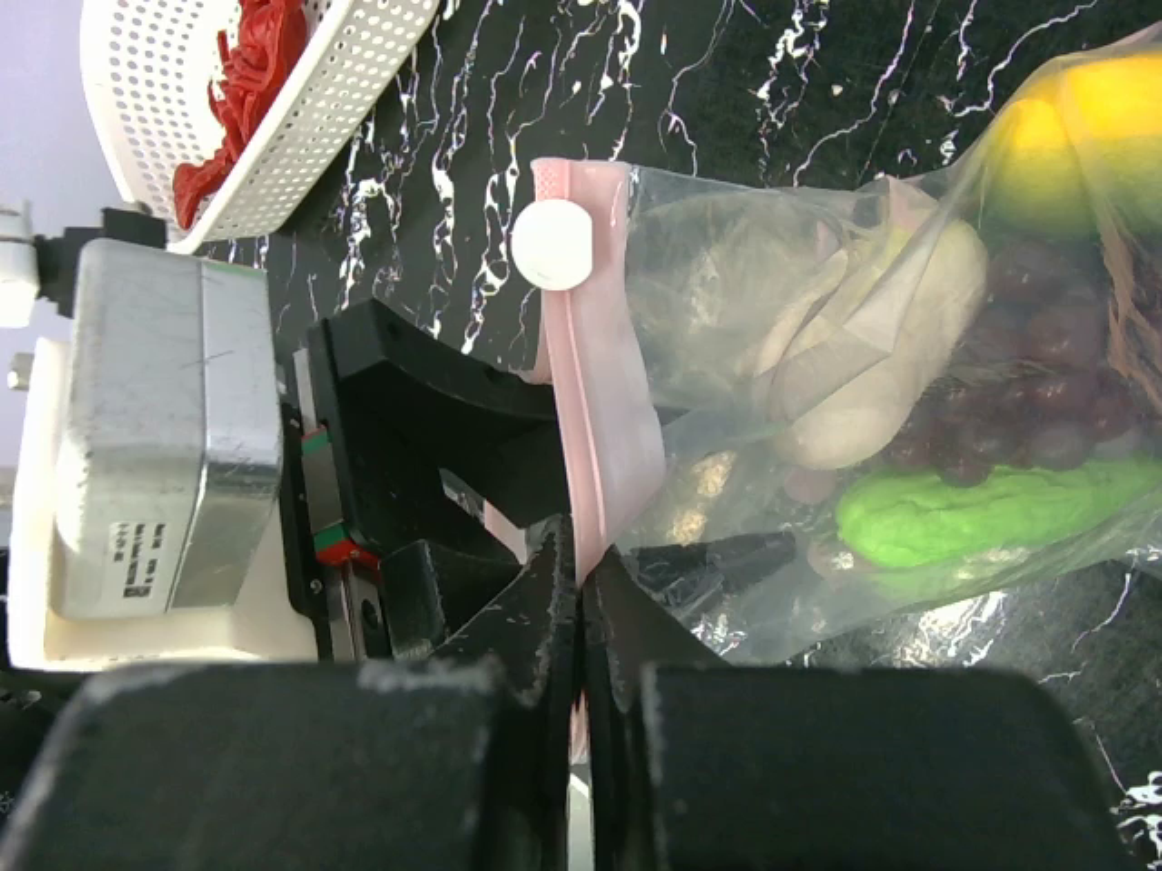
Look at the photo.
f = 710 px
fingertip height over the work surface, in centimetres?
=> 24.9 cm
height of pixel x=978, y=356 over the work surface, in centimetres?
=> 1.6 cm
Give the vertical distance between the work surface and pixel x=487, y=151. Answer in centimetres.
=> 0.0 cm
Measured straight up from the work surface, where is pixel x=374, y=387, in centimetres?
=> 26.3 cm
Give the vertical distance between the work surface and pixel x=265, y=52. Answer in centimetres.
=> 4.5 cm
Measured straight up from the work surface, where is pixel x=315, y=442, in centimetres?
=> 27.8 cm
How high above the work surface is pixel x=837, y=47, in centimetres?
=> 0.0 cm
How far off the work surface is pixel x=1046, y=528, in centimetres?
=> 2.8 cm
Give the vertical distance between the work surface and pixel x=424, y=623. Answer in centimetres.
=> 28.7 cm
